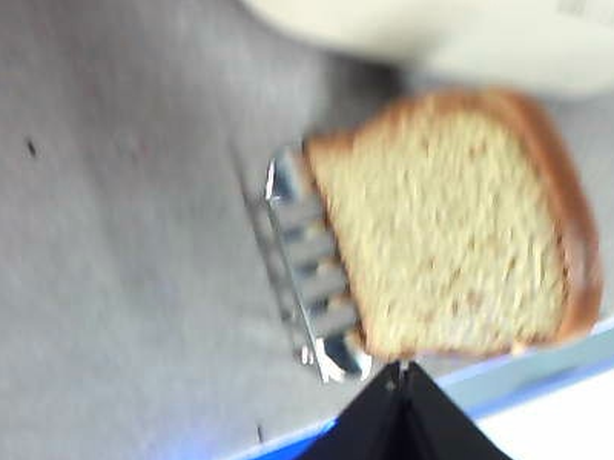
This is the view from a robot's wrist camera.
(1) gripper has to go left to reach the bread? Answer yes or no.
Solution: no
(2) Does the TCP fall short of the brown crust after 6.4 centimeters along its heading? Answer yes or no.
Solution: yes
(3) Report the distance the bread lies ahead of the fingertips along the gripper's heading. In cm, please.
Solution: 16
